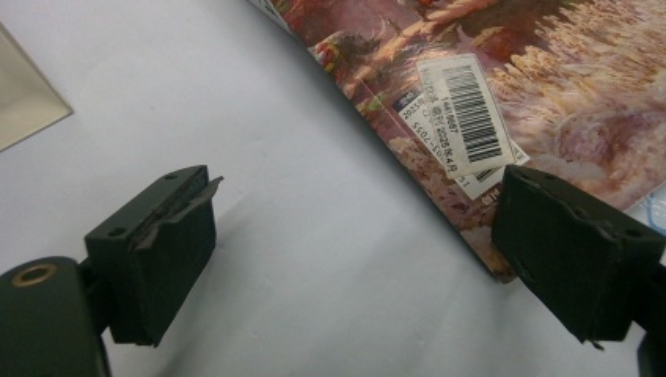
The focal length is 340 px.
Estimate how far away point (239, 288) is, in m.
0.101
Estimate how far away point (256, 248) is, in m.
0.106
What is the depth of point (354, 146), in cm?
12.7
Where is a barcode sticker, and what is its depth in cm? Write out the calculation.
Location: (470, 115)
Edges: (429, 124), (495, 102)
Size in pixels = √((495 − 429)² + (124 − 102)²) = 70 px
Actual size ≈ 2.6 cm
Depth = focal length × actual size ÷ size in pixels = 340 × 2.6 ÷ 70 = 12.6 cm
